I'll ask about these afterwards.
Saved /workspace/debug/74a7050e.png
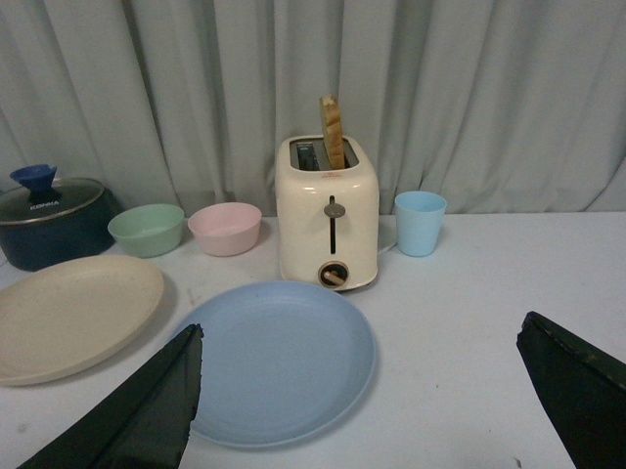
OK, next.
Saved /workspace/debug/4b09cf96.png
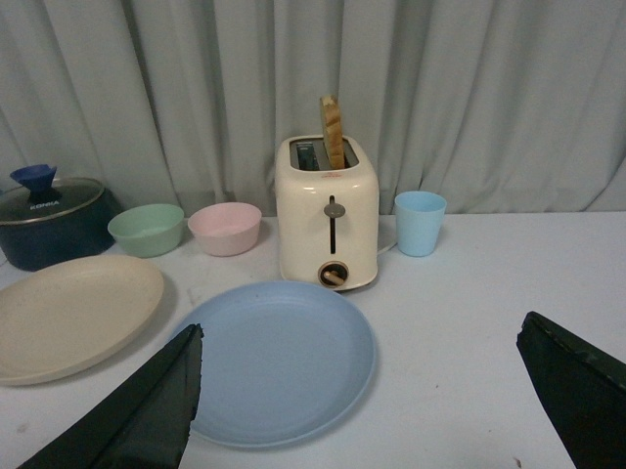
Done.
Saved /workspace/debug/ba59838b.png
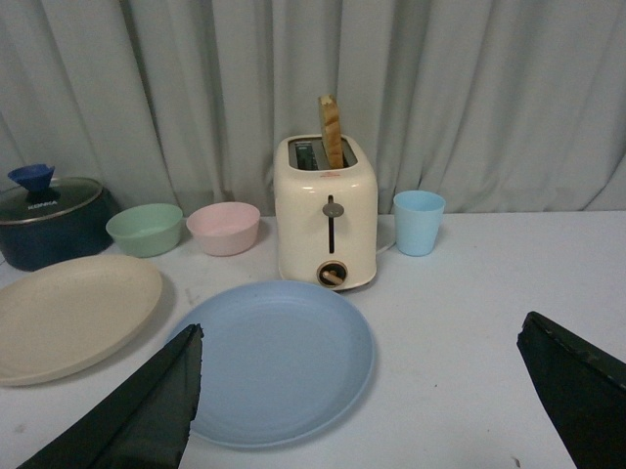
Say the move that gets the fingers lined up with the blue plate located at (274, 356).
5.2 centimeters left and 25.6 centimeters down
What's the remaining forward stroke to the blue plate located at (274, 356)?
about 23.0 centimeters
